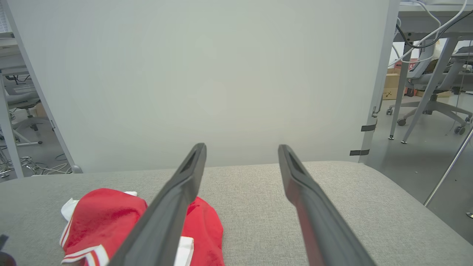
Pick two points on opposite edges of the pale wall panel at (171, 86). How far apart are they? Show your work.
Physical span ≈ 116.9 cm
Opposite edges: (40, 86), (374, 86)
Span in pixels = 374 - 40 = 334 px
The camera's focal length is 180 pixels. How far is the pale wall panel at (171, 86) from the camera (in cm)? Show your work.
Depth = focal length · physical span / span in pixels = 180 · 116.9 / 334 = 63.0 cm
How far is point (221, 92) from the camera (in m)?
0.60
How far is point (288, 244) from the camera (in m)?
0.25
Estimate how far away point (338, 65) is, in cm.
53.7
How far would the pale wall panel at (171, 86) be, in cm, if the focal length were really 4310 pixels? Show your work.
Depth = focal length · physical span / span in pixels = 4310 · 116.9 / 334 = 1508.5 cm
